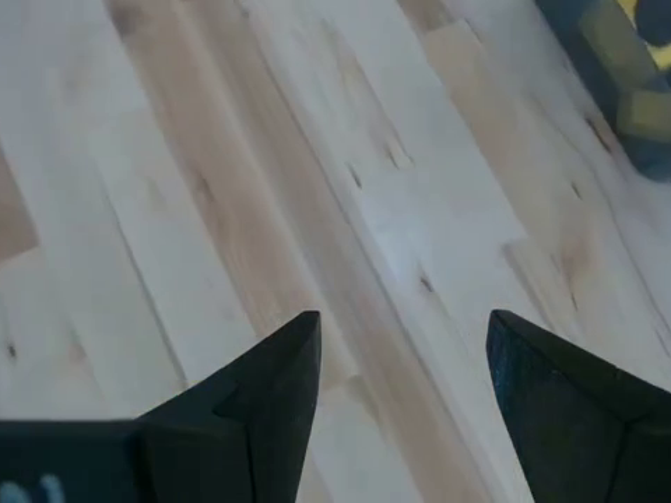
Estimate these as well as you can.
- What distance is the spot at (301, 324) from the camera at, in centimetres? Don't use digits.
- ten centimetres
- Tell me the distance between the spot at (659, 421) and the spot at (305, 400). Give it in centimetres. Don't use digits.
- six centimetres
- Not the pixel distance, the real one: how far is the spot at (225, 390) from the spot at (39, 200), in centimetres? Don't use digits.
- twenty-six centimetres
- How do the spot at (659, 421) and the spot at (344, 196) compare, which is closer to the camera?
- the spot at (659, 421)
